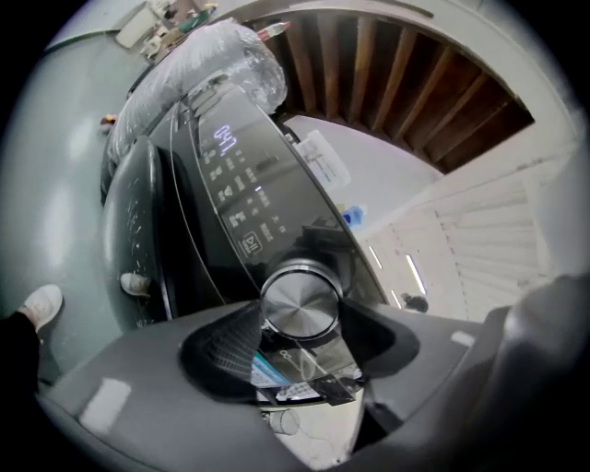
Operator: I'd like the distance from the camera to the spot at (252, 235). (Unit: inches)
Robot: 4.6
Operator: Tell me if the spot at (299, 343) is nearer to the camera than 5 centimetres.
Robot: no
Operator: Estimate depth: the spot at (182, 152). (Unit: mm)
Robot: 136
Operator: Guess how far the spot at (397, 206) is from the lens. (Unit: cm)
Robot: 139.5
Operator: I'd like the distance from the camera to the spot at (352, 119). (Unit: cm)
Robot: 126.1
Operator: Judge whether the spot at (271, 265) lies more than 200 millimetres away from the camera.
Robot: no
